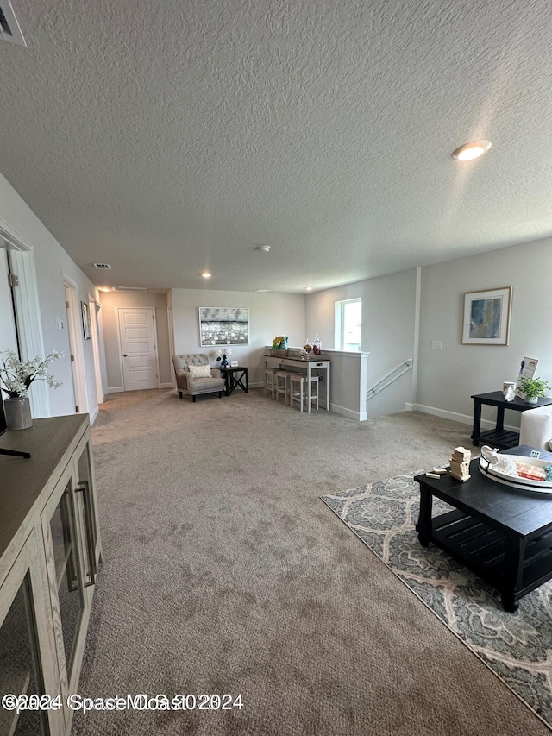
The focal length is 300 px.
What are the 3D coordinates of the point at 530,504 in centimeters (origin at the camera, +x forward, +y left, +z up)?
(155, -132, -71)

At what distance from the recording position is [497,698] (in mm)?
1068

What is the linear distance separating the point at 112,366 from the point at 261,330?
3575 millimetres

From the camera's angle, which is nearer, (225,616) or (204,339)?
(225,616)

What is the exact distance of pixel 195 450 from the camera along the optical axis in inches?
133

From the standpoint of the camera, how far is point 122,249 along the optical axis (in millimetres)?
3498

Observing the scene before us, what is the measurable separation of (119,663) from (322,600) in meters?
0.89

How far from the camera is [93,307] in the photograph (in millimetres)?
5473

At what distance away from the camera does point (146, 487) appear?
2.57 meters

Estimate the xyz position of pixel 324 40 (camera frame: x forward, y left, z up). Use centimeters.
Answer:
(104, -17, 114)

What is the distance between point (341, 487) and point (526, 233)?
3315 millimetres

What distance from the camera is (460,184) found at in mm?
2092

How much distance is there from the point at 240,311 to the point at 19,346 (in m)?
5.10

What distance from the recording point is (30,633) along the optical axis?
0.74 meters

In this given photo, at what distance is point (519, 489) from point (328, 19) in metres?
2.29

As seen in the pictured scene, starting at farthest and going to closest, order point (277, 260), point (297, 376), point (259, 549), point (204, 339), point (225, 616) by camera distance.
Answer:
point (204, 339)
point (297, 376)
point (277, 260)
point (259, 549)
point (225, 616)

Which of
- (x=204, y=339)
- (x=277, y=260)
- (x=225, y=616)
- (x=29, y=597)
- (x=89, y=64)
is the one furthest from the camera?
(x=204, y=339)

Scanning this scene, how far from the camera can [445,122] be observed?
1.45m

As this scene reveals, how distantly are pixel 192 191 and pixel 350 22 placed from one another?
143 cm

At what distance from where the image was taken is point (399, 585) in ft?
5.07

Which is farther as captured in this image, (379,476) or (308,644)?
(379,476)

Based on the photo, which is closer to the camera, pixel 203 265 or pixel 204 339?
pixel 203 265

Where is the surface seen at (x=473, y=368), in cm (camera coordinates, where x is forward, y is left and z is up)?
(420, -277, -1)
